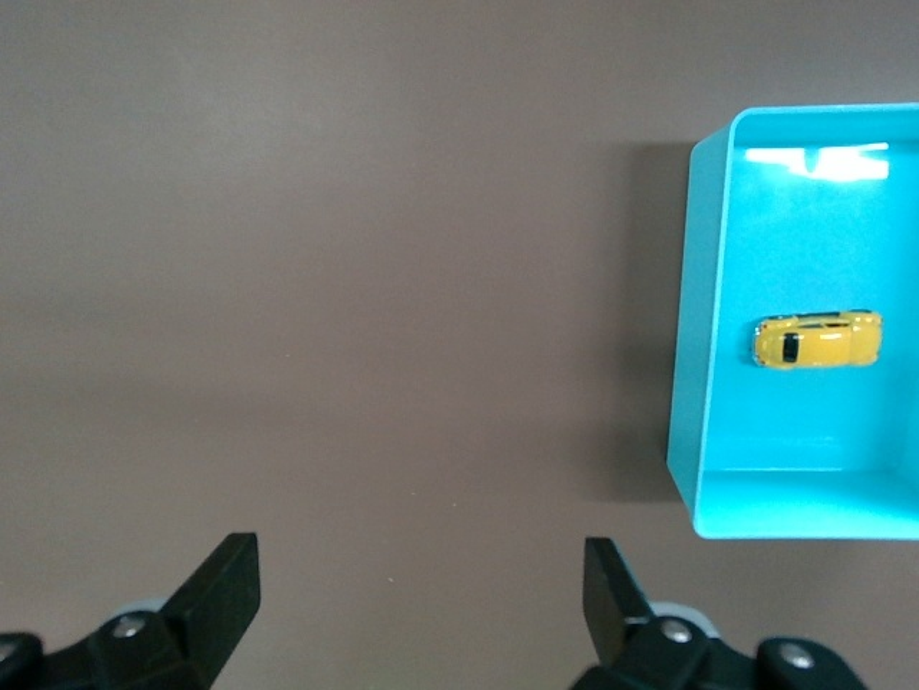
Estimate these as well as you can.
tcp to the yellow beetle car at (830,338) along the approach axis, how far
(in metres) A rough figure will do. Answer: Approx. 0.30 metres.
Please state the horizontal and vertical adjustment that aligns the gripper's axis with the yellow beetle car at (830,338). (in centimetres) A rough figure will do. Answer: 32 centimetres to the right, then 3 centimetres up.
